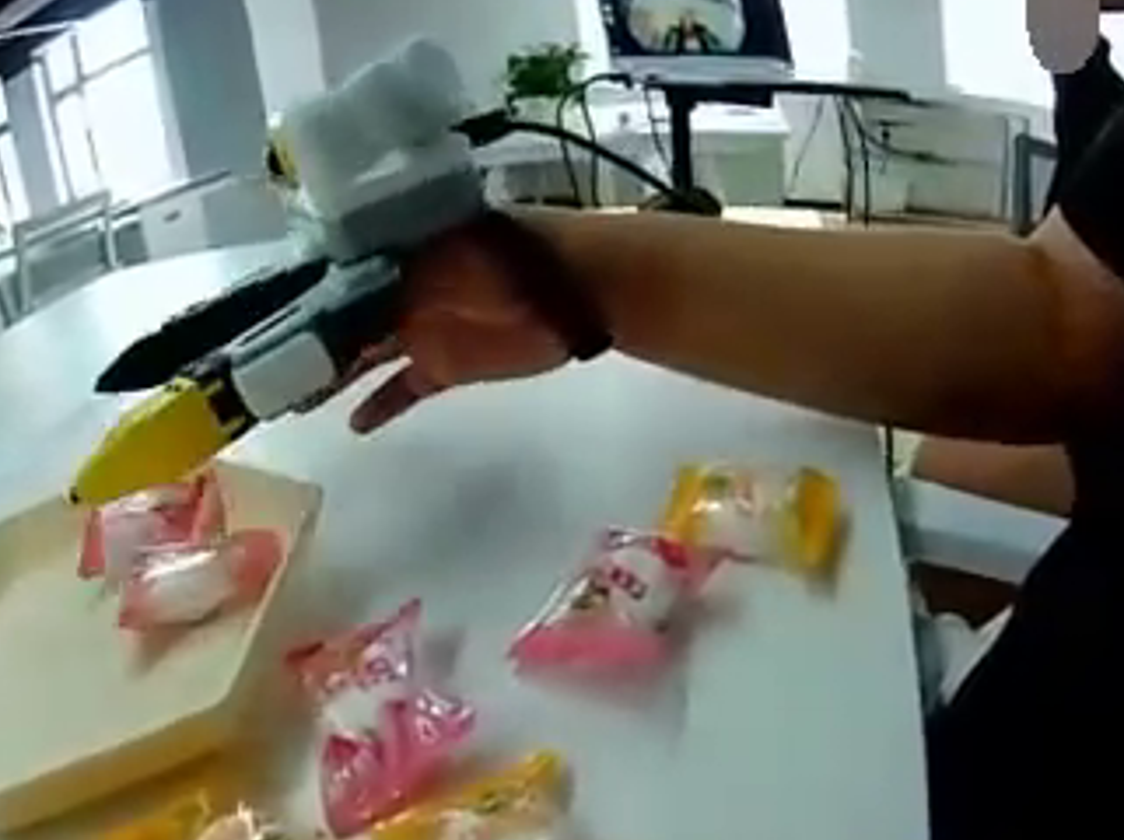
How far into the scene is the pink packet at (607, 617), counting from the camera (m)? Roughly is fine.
0.22
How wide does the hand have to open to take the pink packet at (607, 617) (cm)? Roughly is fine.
4
